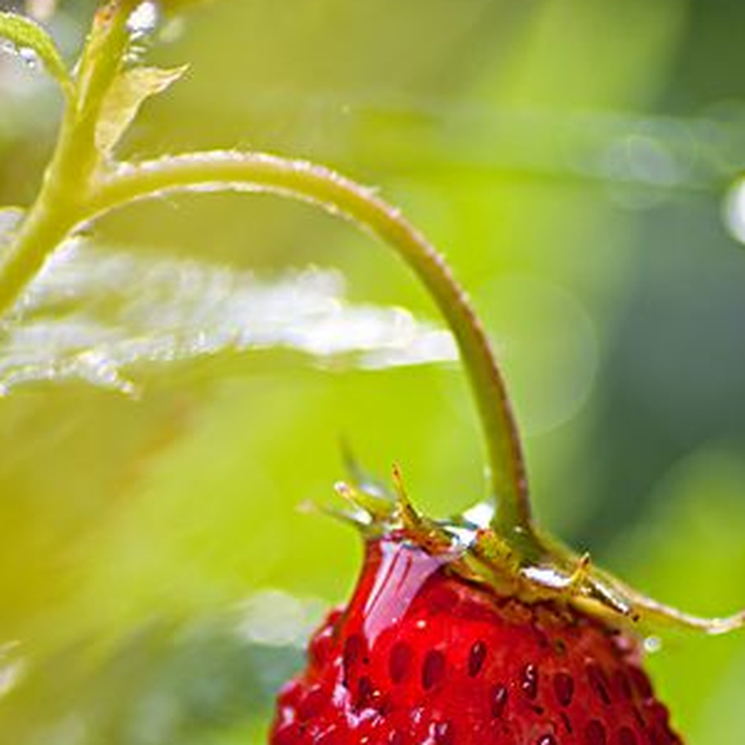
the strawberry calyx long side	0.5 inches
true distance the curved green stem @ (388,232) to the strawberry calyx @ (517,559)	0.4 inches
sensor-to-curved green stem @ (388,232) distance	3.9 inches
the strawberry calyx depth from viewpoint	4.2 inches
